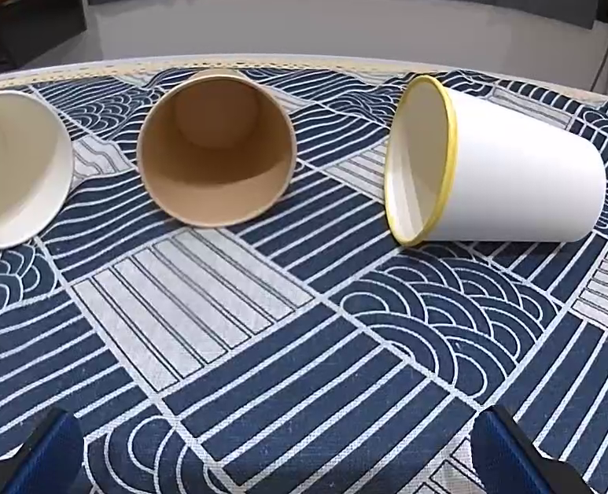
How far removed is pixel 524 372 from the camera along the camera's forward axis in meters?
0.157

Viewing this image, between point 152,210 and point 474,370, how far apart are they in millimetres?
164

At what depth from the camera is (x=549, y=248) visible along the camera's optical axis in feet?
0.712

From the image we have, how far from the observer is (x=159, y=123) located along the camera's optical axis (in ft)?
0.678

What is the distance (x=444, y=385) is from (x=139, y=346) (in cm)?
10.7

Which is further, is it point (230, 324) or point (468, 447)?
point (230, 324)

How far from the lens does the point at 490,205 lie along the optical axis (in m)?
0.179

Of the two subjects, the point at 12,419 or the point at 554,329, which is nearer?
the point at 12,419

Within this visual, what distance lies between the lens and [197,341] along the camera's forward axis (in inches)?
6.53

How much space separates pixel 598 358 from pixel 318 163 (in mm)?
181

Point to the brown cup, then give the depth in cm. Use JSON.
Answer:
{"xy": [217, 151], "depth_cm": 26.6}

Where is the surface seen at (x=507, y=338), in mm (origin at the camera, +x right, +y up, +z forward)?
(78, -34, 170)

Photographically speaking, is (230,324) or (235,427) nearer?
(235,427)

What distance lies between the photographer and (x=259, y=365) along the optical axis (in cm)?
15.9

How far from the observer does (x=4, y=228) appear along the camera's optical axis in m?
0.209

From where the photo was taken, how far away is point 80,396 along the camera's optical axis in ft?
0.471

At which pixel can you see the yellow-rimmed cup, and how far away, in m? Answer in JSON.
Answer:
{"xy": [495, 175], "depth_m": 0.173}

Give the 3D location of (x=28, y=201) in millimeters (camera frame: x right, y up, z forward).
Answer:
(-142, 25, 221)

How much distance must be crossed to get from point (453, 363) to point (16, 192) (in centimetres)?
22.1
